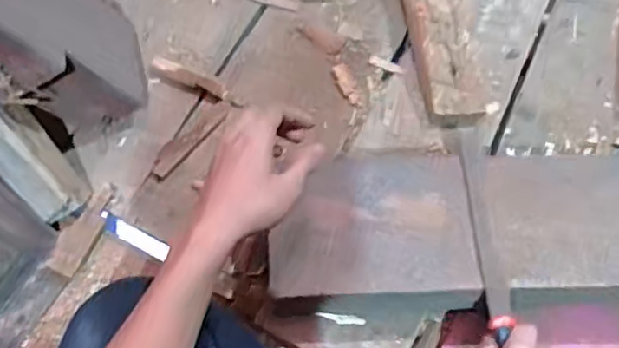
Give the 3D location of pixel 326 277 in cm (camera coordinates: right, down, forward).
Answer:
(1.7, 9.9, 55.5)

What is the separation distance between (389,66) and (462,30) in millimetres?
102

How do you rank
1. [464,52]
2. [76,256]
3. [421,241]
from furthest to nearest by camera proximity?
[464,52]
[76,256]
[421,241]

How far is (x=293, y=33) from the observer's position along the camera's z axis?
0.788 meters

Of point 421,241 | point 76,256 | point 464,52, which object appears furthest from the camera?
point 464,52

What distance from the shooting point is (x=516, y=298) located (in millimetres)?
627

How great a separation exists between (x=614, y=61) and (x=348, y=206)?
460 millimetres

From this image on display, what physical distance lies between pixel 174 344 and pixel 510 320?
30.2 cm

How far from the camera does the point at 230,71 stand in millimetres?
758

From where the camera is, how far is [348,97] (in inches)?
29.18

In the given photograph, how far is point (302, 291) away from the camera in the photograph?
0.548 metres

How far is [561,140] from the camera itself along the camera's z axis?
0.727m

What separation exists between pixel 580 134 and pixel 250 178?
0.490 meters

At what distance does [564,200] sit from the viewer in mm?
598

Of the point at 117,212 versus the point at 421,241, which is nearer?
the point at 421,241

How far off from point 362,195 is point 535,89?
0.324 m

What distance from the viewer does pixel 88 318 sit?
444 millimetres

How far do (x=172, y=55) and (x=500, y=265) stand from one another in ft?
1.556

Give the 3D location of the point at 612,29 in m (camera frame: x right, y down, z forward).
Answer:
(0.419, -0.197, 0.806)

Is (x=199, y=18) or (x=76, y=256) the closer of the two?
(x=76, y=256)

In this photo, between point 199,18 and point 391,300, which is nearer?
point 391,300

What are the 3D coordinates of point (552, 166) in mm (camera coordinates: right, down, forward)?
(257, -8, 612)

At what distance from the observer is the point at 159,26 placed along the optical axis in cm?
77.9
